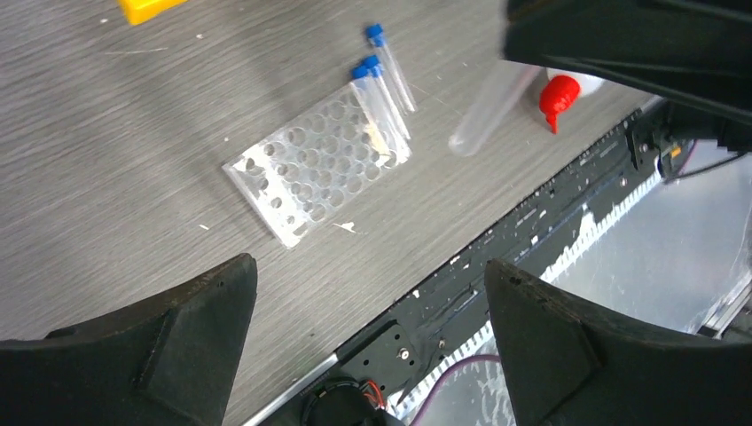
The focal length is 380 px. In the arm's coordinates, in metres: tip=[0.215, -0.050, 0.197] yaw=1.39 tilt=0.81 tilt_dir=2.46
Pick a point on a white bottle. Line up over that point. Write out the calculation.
White bottle: at (570, 84)
Going straight down, the gripper lands at: (271, 201)
Gap right in the picture ≈ 0.301 m
Gap up in the picture ≈ 0.106 m
Picture right, in the arm's axes = (cos(yaw), sin(yaw)) = (cos(1.39), sin(1.39)) = (0.180, 0.984)
Picture up, in the arm's axes = (-sin(yaw), cos(yaw)) = (-0.984, 0.180)
Move = gap right · picture right + gap up · picture up = 0.301 · (0.180, 0.984) + 0.106 · (-0.984, 0.180) = (-0.050, 0.315) m
Goal = tip + move = (0.215, -0.050) + (-0.050, 0.315) = (0.165, 0.265) m
Length of the move = √((-0.050)² + 0.315²) = 0.319 m
Lined up to begin with (within 0.02 m)? 0.319 ≥ 0.02, so no
